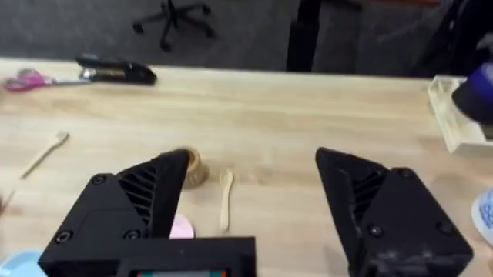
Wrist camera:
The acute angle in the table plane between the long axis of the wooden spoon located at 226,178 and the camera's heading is 0°.
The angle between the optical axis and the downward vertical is 38°.
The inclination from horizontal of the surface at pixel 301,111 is 0°.
